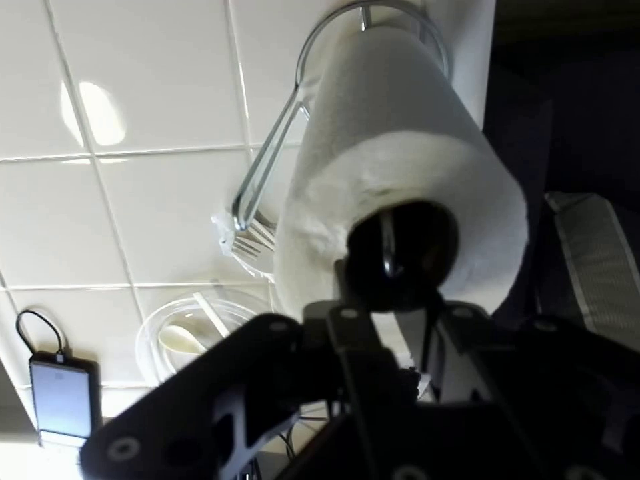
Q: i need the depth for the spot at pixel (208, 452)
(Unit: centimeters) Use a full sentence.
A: Judging by eye, the spot at pixel (208, 452) is 8.4cm from the camera.
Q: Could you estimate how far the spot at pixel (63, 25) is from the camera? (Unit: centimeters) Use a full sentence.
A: Along the camera's viewing axis, the spot at pixel (63, 25) is 40.3cm out.
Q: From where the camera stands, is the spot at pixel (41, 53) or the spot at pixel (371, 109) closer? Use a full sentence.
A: Of the two, the spot at pixel (41, 53) and the spot at pixel (371, 109), the one nearest the camera is the spot at pixel (371, 109).
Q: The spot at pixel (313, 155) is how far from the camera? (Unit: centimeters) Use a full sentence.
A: The camera is separated from the spot at pixel (313, 155) by 16.4cm.
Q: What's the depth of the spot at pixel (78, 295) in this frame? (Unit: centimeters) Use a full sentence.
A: Along the camera's viewing axis, the spot at pixel (78, 295) is 54.1cm out.
